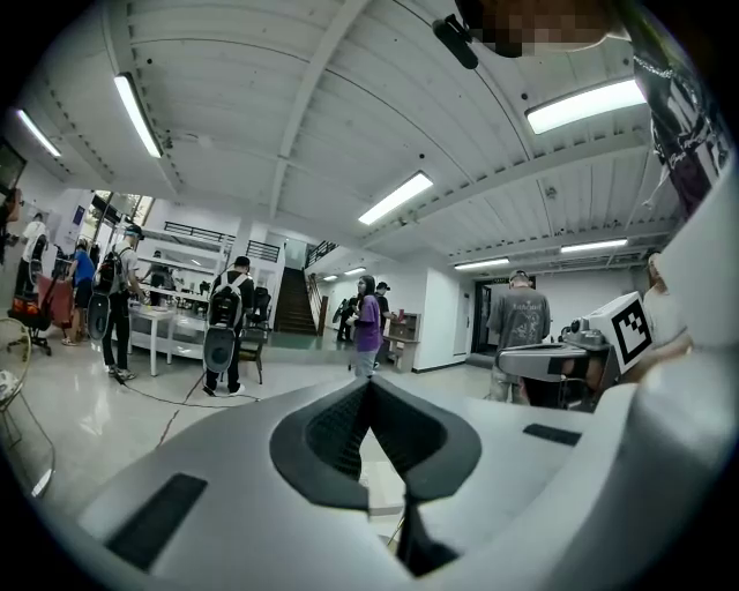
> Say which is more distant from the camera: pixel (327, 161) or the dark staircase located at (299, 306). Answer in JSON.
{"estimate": "dark staircase located at (299, 306)"}
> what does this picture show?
a fisheye view from a gripper in a bright white indoor workspace, with several people standing around at tables and a staircase in the back.
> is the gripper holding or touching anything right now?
no, it doesn't look like it
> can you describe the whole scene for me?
it's a large white room with a ribbed ceiling and long bright lights, seen through a fisheye lens with dark gripper jaws at the front. several people are standing around, some wearing backpacks near white tables and shelves on the left, and one in a purple top near the middle. on the right there's someone in a grey shirt and a white block with a black and white square marker on it.
